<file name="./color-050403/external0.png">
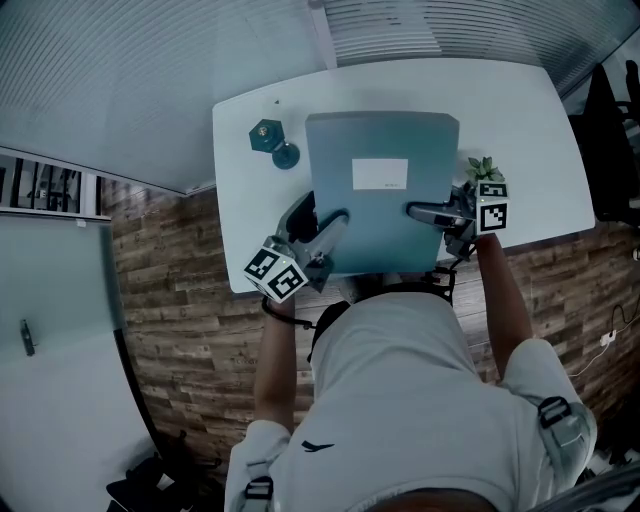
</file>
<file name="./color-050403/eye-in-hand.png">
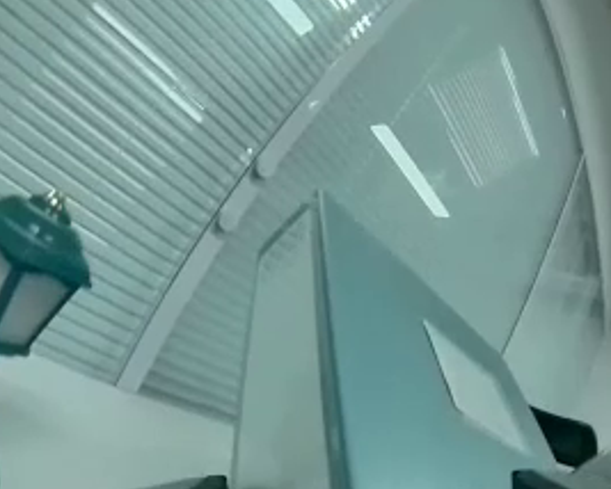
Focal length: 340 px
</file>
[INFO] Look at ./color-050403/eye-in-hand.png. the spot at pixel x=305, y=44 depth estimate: 54.7 cm
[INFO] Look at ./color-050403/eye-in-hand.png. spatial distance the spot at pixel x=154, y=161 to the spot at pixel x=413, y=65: 53.3 cm
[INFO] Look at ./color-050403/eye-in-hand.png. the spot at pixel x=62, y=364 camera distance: 41.1 cm
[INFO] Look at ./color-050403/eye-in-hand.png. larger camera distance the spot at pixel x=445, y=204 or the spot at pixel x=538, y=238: The spot at pixel x=538, y=238
